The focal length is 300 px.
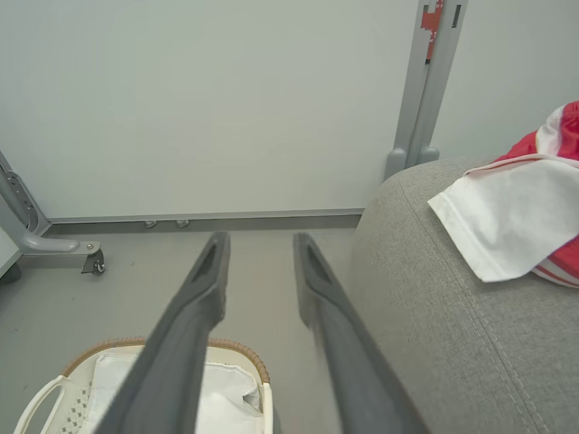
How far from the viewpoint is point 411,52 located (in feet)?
1.97

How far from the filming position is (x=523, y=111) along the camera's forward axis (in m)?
0.66

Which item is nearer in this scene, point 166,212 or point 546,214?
point 546,214

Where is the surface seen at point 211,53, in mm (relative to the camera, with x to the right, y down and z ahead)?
(-154, -323, 586)

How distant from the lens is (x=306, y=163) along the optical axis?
2.375 ft

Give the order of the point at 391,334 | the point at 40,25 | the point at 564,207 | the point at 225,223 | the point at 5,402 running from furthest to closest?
1. the point at 225,223
2. the point at 40,25
3. the point at 5,402
4. the point at 391,334
5. the point at 564,207

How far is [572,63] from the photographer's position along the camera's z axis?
23.95 inches

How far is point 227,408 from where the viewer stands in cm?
42.6

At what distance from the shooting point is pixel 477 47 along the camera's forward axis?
0.60m

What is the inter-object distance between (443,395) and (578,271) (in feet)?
0.43

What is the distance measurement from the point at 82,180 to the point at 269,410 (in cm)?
74.9

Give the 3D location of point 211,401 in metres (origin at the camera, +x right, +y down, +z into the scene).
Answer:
(-0.121, 0.290, 0.427)

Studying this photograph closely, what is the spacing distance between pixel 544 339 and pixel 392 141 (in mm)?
548

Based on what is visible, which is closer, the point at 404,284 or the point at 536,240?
the point at 536,240

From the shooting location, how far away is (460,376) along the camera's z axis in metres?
0.23

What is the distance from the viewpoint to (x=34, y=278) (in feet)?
2.40

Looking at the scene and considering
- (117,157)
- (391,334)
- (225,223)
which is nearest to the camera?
(391,334)

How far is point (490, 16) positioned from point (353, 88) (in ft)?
0.82

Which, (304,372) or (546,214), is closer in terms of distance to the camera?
(546,214)

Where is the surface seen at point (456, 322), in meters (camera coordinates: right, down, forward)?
(0.139, 0.088, 0.253)

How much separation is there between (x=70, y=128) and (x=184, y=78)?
1.044 ft

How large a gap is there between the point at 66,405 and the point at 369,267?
47.7 cm

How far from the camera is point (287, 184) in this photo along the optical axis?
75.6cm
